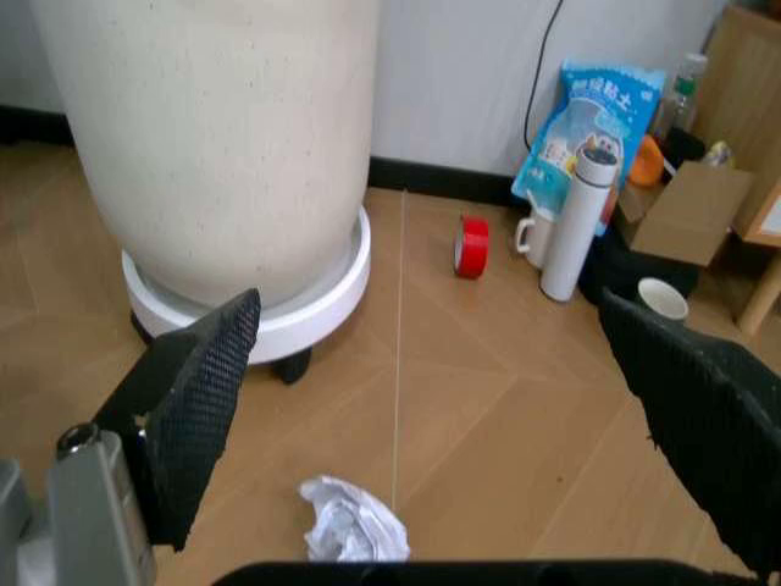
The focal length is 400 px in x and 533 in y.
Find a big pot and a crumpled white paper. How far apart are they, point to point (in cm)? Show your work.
Big pot: pixel (219, 134), depth ≈ 39.2 cm
Crumpled white paper: pixel (354, 524), depth ≈ 41.4 cm
Gap across the image ≈ 32.9 cm
Depth gap = 41.4 − 39.2 = 2.2 cm
Straight-line distance = √(gap across the image² + depth gap²) = √(32.9² + 2.2²) = 33.0 cm
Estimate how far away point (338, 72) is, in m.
0.432
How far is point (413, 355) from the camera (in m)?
0.665
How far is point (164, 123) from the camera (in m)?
0.379
